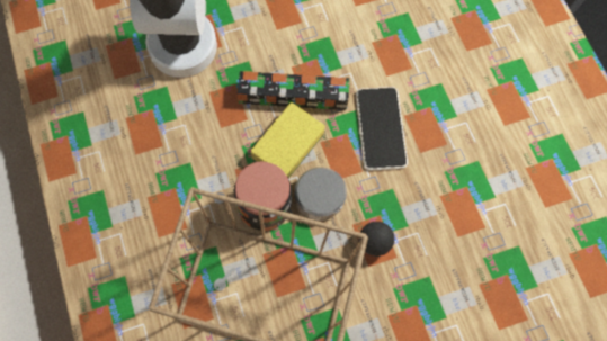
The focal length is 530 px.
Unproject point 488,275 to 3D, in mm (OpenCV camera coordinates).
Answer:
(295, 169, 871)

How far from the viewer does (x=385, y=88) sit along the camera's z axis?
3.177ft

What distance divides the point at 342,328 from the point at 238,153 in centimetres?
39.2

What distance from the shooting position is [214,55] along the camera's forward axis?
3.224 ft

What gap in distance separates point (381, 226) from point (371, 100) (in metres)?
0.244

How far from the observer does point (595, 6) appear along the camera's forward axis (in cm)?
209.9

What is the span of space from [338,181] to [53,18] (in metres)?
0.629

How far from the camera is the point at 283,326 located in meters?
0.829

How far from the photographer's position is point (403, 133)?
3.090 ft

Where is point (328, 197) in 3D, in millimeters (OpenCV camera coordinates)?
(39, 44, 868)

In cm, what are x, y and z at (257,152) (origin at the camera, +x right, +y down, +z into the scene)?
(-7.8, -3.0, 88.9)

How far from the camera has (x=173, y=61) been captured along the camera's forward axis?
0.942 m

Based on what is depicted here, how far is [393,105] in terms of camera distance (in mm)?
958

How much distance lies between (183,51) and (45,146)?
0.296 metres

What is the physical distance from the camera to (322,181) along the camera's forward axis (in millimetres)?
877

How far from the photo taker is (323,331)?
0.830 meters
